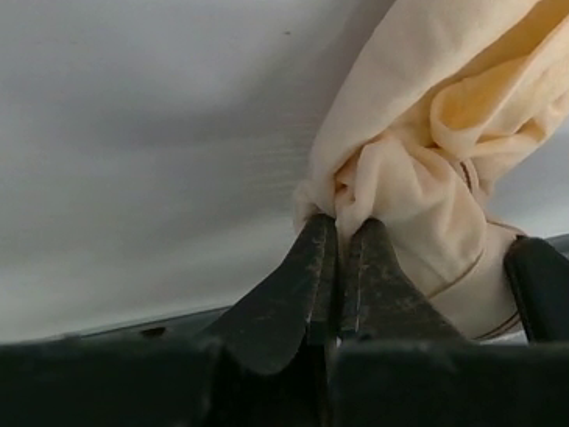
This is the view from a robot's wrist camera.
Question: Which is closer to where the photo was taken from, the peach underwear at 554,14 or the surface at 540,159?
Answer: the peach underwear at 554,14

Question: Length of the straight line joining the surface at 541,231 and the peach underwear at 554,14?
Answer: roughly 0.167 metres

Question: How far are the surface at 201,385 and the surface at 418,262 from each other?
Answer: roughly 0.107 metres

Question: Looking at this photo, what's the depth of the surface at 560,314?
Answer: roughly 0.134 metres

